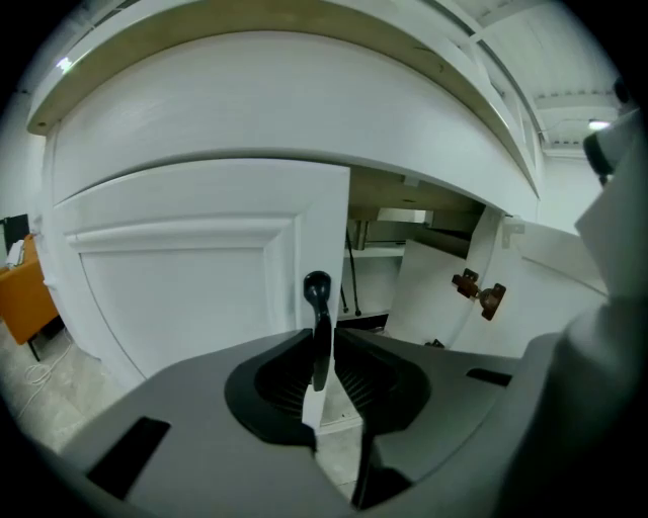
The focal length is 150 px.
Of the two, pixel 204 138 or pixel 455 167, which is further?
pixel 455 167

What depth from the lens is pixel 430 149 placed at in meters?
0.087

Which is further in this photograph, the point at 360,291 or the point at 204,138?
the point at 360,291

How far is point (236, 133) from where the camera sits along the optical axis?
0.221 ft

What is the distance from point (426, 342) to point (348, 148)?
1.470 feet

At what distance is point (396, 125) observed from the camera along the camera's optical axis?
0.071 m

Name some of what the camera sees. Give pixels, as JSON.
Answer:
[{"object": "brownish hinge", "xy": [478, 292]}]

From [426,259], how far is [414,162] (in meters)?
0.349

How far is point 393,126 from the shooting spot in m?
0.072

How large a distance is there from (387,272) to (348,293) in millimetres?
213

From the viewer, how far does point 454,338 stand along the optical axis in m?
0.240

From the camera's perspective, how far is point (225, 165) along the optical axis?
0.252 feet

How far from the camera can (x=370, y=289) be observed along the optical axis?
69.4 cm

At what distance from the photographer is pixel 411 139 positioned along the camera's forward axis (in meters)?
0.094

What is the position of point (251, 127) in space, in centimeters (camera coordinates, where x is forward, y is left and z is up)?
(6.0, 3.8, 6.7)

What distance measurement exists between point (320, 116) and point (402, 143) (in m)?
0.070

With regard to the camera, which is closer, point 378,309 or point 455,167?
point 455,167

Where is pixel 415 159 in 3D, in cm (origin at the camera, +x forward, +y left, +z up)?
(8.4, -6.1, 6.7)
